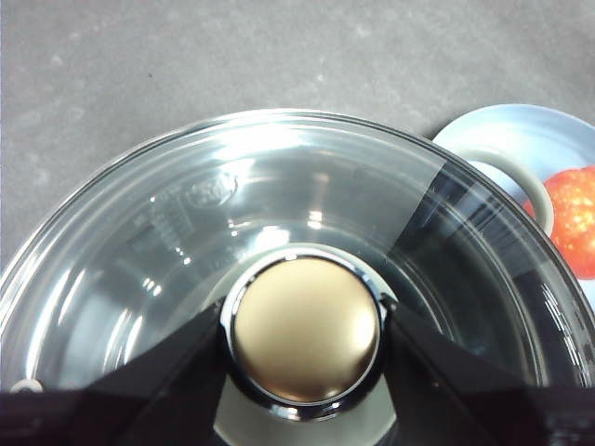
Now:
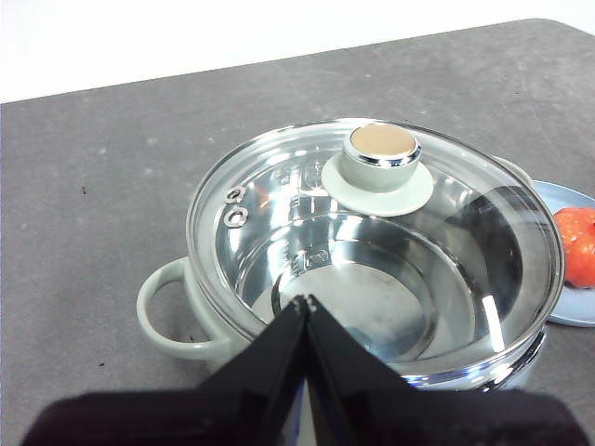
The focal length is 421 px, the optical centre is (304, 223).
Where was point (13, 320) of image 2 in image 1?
out of view
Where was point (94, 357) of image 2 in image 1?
out of view
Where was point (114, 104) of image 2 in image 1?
out of view
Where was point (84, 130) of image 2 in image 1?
out of view
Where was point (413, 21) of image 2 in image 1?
out of view
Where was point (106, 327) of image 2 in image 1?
out of view
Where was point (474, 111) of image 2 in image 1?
out of view
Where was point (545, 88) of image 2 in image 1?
out of view
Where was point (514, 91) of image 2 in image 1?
out of view
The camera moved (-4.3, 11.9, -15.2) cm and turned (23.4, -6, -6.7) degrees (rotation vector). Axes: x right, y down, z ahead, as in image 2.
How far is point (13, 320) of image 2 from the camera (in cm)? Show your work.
Same point in image 1: out of view, so can't triangulate
Estimated depth ≈ 37.3 cm
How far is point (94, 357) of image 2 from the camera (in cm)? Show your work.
Same point in image 1: out of view, so can't triangulate
Estimated depth ≈ 35.0 cm
